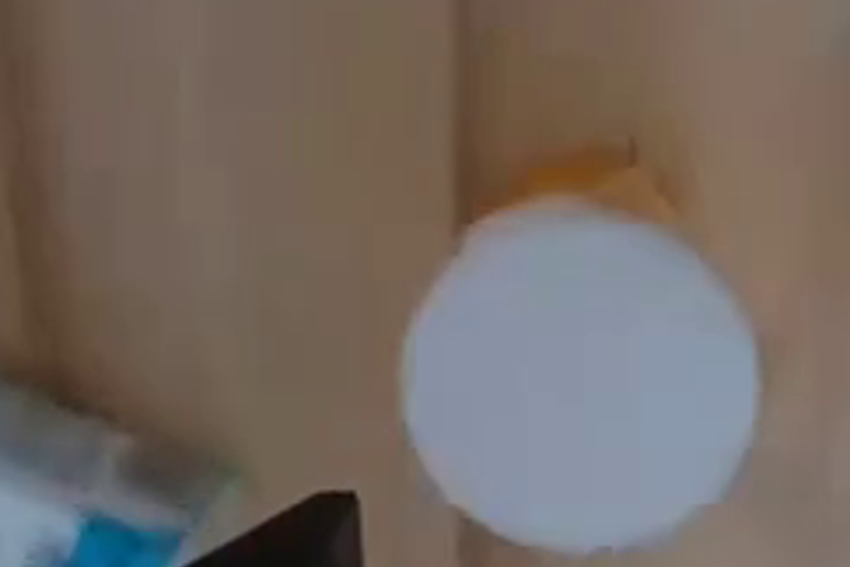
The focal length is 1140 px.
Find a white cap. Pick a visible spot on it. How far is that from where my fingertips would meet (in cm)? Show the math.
Where the fingertips would meet: at (696, 559), depth ≈ 11.0 cm
White cap: at (578, 344), depth ≈ 13.7 cm
Ahead = object depth − fingertip depth = 13.7 − 11.0 = 2.7 cm
Right of the fingertips ≈ -1.2 cm
Down from the fingertips ≈ -2.1 cm
Distance = √(ahead² + right² + down²) = √(2.7² + (-1.2)² + (-2.1)²) = 3.6 cm
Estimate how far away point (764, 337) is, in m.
0.207
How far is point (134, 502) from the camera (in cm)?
19.3
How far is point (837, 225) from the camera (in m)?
0.200
